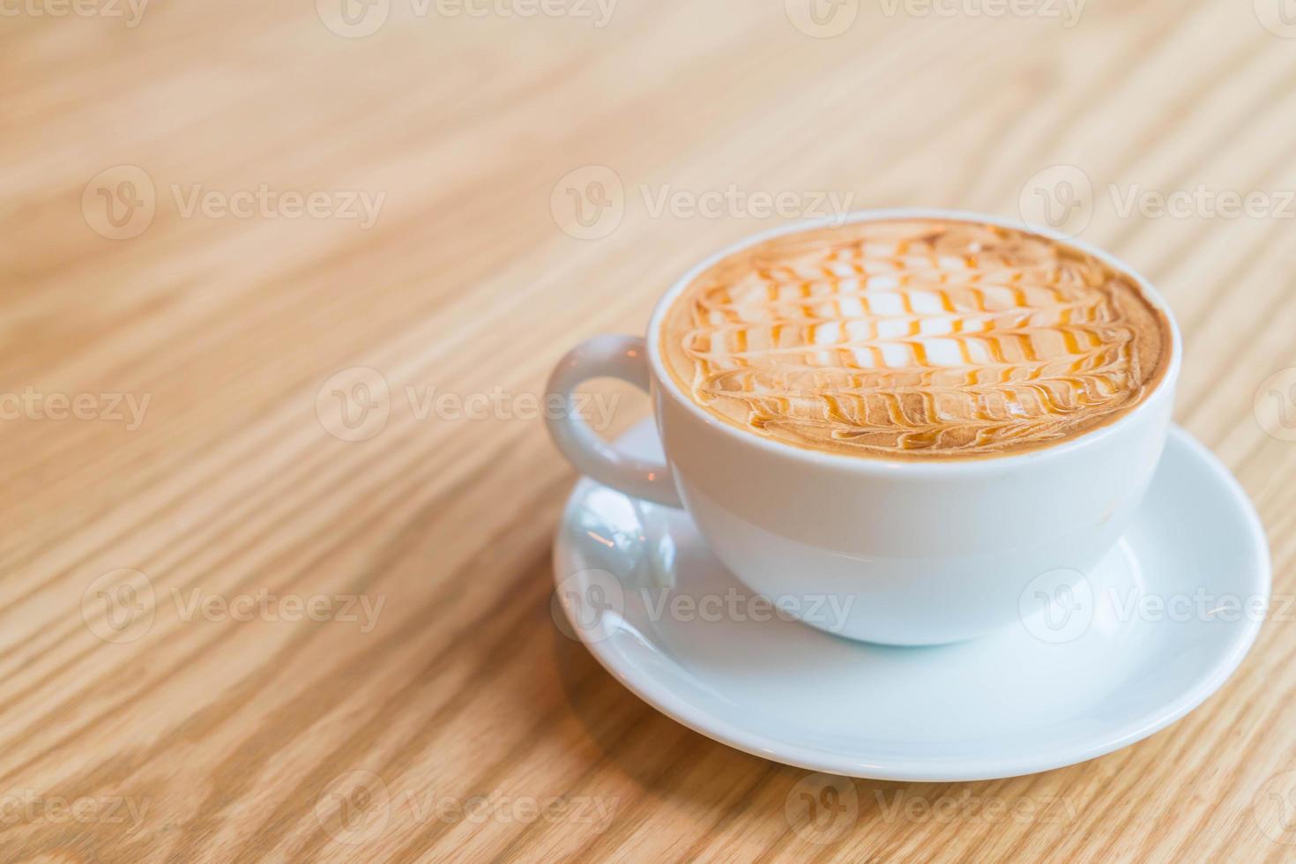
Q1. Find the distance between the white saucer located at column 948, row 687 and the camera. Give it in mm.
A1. approximately 405 mm

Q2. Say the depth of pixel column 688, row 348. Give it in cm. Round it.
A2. approximately 42 cm

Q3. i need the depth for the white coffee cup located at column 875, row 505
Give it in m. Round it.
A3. approximately 0.38 m

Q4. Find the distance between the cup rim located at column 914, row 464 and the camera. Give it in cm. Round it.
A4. approximately 37 cm

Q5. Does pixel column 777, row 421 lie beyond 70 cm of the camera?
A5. no

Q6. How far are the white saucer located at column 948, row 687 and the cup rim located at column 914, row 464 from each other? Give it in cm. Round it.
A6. approximately 6 cm

